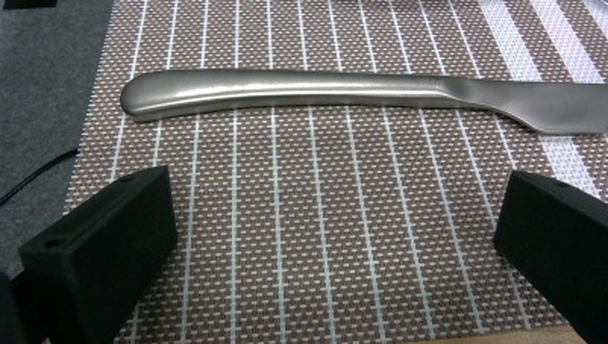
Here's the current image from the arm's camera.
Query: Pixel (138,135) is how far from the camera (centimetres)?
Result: 10.7 cm
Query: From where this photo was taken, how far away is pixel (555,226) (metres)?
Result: 0.068 m
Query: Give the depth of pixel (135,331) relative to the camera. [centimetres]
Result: 8.4 cm
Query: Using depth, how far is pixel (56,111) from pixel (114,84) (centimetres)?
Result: 78.4 cm
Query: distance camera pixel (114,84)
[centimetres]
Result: 11.5 cm
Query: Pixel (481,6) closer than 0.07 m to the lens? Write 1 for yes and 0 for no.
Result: 0
